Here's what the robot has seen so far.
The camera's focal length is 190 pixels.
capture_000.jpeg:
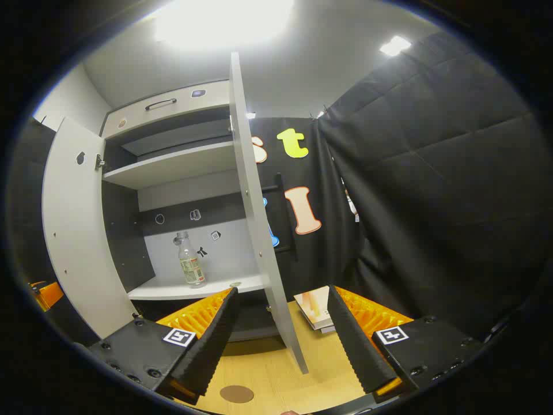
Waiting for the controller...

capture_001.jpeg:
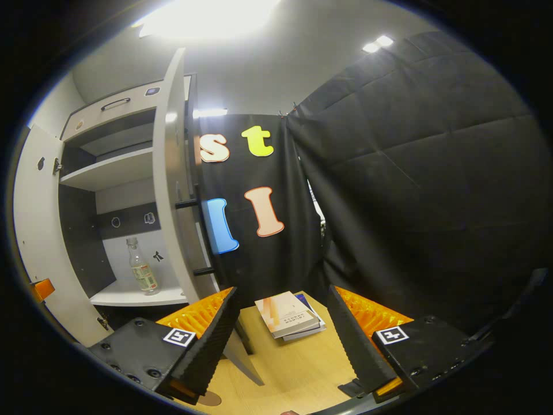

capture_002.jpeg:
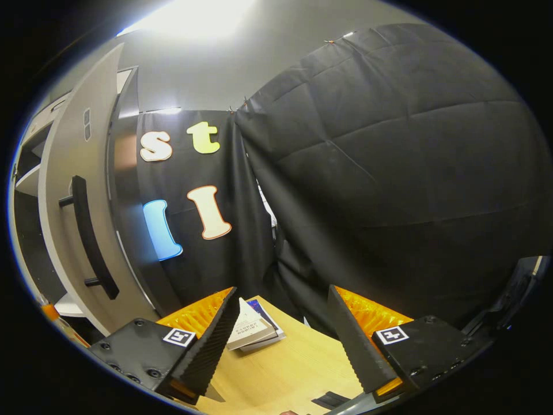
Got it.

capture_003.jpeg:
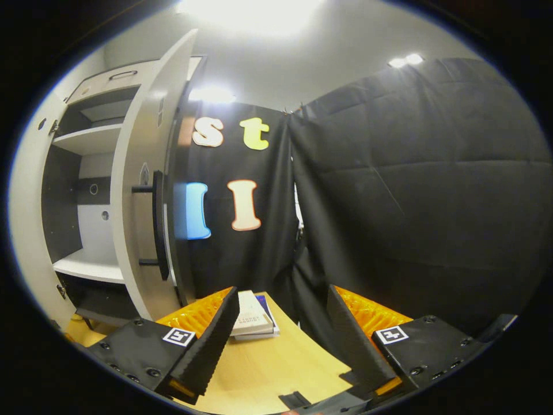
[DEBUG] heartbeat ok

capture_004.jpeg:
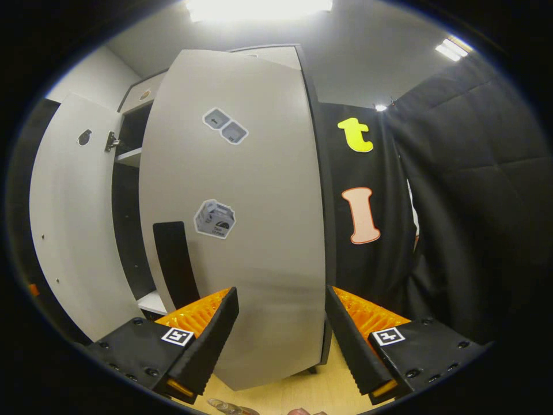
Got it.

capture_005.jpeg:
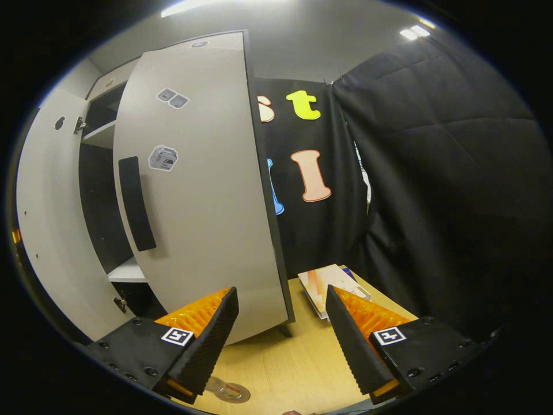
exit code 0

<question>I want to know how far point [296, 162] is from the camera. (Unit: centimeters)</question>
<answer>91.1</answer>
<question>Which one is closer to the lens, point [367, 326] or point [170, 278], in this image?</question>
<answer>point [367, 326]</answer>
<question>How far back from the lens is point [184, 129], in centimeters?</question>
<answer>24.5</answer>
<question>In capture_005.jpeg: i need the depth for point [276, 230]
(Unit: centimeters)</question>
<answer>33.9</answer>
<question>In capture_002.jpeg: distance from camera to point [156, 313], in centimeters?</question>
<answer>26.5</answer>
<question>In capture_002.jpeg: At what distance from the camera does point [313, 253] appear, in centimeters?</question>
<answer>78.4</answer>
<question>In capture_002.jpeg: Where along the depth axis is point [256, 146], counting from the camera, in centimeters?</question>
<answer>101.7</answer>
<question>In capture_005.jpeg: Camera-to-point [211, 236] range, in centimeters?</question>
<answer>28.8</answer>
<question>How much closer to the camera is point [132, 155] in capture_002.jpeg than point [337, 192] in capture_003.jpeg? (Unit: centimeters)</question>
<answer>34.2</answer>
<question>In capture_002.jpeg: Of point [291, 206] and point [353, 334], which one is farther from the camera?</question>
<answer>point [291, 206]</answer>
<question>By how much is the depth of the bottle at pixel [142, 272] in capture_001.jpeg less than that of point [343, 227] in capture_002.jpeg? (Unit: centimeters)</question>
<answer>26.7</answer>
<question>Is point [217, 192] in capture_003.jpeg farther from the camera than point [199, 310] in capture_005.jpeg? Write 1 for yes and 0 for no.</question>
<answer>1</answer>
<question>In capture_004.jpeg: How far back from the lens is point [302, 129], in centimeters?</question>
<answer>25.5</answer>
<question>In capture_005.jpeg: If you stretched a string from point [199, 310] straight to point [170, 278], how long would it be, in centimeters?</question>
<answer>21.9</answer>
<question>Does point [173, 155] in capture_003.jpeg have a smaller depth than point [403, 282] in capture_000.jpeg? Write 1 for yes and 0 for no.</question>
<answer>1</answer>
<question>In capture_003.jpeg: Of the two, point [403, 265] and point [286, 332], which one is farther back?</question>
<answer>point [286, 332]</answer>
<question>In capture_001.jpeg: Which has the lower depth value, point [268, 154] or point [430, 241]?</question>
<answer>point [430, 241]</answer>
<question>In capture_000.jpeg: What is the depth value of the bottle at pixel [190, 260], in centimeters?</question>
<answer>47.1</answer>
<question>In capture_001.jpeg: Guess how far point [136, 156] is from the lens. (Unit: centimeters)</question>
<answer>31.3</answer>
